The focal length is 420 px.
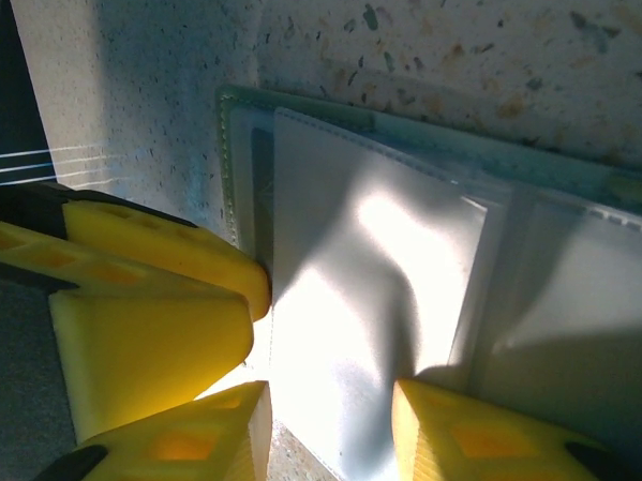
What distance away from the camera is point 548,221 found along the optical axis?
0.060 metres

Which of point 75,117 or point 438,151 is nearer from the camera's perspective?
point 438,151

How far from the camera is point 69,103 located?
1.117 ft

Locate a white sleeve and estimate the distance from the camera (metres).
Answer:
(368, 306), 0.093 metres

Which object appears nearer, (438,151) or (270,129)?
(438,151)

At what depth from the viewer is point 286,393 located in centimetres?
13.7

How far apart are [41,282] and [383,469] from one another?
88 mm

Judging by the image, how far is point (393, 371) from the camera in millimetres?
92

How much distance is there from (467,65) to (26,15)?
1.538 ft

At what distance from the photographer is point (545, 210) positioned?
0.198ft

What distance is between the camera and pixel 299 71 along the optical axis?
102 millimetres

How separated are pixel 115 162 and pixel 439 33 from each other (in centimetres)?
24.9

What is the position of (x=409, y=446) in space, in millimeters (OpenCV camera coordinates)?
(16, 38, 76)

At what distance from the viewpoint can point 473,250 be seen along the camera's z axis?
70mm

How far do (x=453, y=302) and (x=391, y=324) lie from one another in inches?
0.67

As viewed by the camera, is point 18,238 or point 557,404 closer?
point 557,404

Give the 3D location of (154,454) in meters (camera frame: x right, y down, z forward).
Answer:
(-0.026, 0.033, 0.065)

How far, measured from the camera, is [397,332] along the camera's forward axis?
8.8 centimetres
